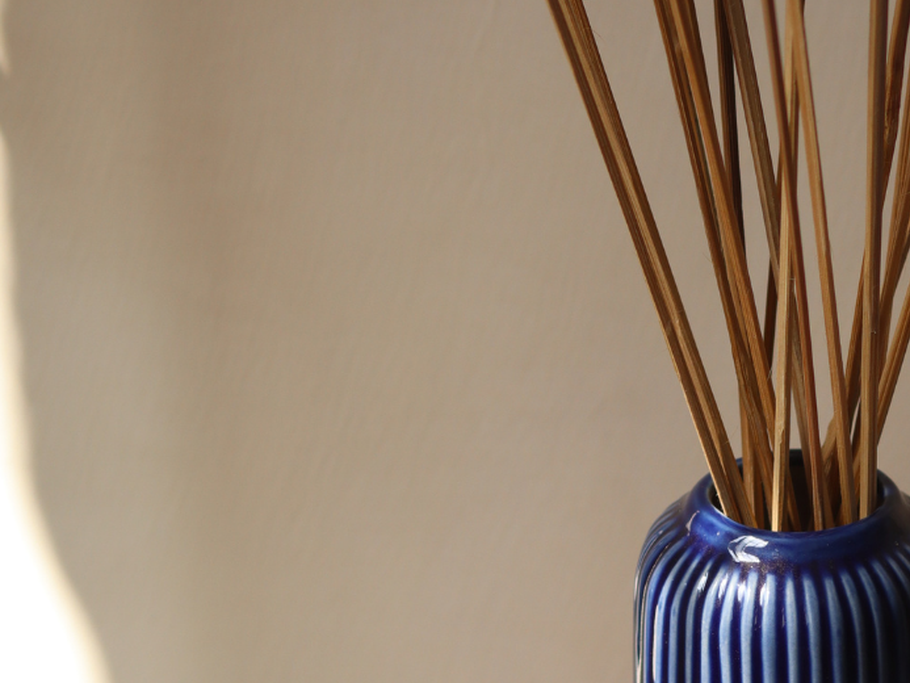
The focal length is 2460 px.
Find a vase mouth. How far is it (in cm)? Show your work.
Location: (791, 541)
Edges: (687, 528), (898, 528)
Size in pixels = 898 − 687 = 211 px
Actual size ≈ 6.2 cm
Distance from the camera = focal length × actual size ÷ size in pixels = 2460 × 6.2 ÷ 211 = 72.3 cm
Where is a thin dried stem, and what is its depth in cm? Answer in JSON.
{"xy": [876, 139], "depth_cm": 70.0}
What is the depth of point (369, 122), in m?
0.970
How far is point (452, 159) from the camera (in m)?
0.974
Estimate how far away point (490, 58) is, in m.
0.958
